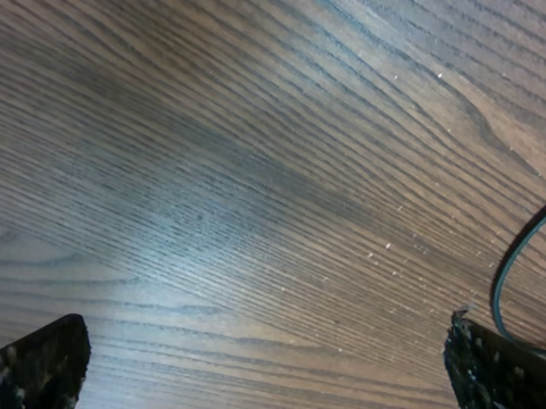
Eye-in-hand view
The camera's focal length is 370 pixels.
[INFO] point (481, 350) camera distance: 8 centimetres
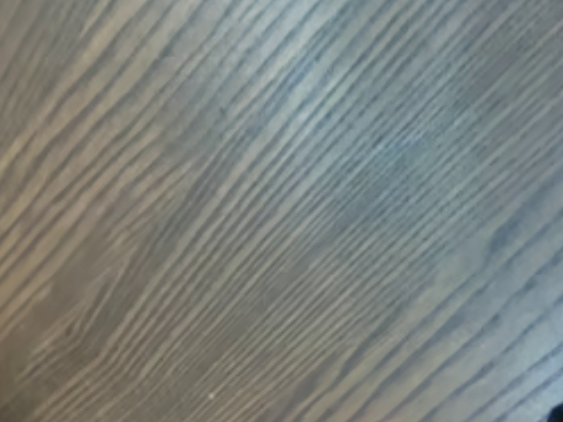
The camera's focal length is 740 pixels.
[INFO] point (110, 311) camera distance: 33 centimetres
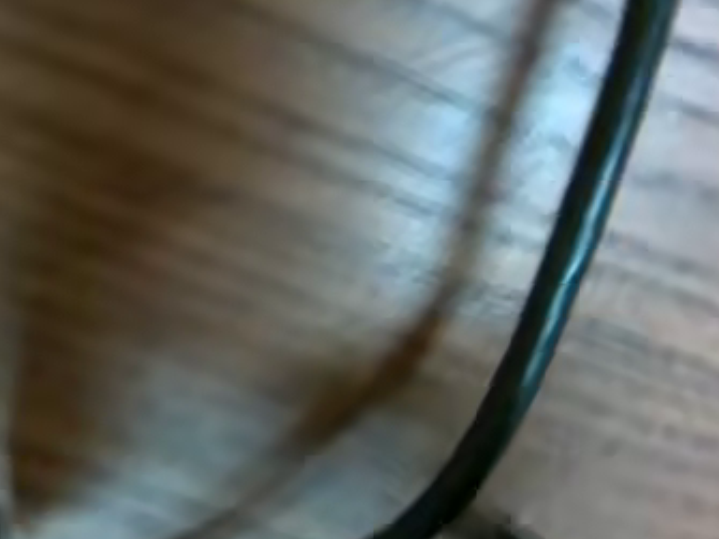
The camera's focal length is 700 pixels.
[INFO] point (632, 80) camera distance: 8 centimetres
